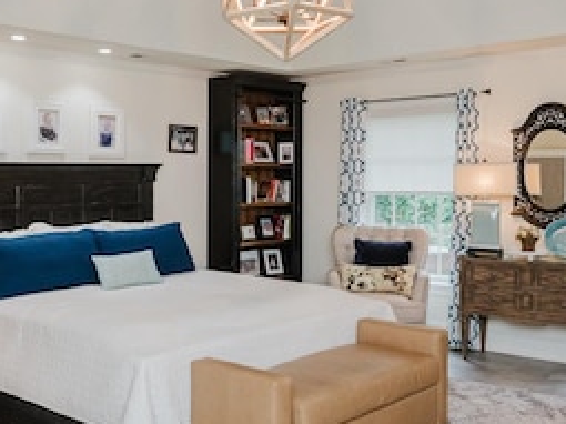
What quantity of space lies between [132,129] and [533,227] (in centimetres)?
327

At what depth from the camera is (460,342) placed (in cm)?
638

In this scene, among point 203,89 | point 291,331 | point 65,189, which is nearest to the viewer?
point 291,331

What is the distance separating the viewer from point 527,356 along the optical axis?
249 inches

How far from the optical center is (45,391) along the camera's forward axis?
3748 millimetres

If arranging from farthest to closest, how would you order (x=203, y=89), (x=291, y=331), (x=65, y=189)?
1. (x=203, y=89)
2. (x=65, y=189)
3. (x=291, y=331)

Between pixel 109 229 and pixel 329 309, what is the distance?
1.71 metres

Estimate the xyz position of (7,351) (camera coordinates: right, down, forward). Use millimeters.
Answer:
(-1507, 764, 3995)

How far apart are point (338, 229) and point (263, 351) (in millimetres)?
3048

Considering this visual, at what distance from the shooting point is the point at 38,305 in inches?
163

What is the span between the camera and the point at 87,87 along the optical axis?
5.66m

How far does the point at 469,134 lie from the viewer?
640 centimetres

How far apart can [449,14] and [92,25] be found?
2.71 meters

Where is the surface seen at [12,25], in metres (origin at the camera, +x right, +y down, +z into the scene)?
(-1.69, -1.17, 4.45)

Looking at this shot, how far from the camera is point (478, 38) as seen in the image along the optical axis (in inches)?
227

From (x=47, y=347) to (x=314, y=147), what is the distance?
13.5 ft

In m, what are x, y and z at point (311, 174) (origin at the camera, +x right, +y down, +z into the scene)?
(0.25, -0.38, 7.40)

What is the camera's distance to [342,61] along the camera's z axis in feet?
21.3

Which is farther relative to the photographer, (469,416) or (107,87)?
(107,87)

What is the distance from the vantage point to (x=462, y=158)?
21.1 feet

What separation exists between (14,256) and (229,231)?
2.54 metres

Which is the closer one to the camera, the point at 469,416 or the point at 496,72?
the point at 469,416
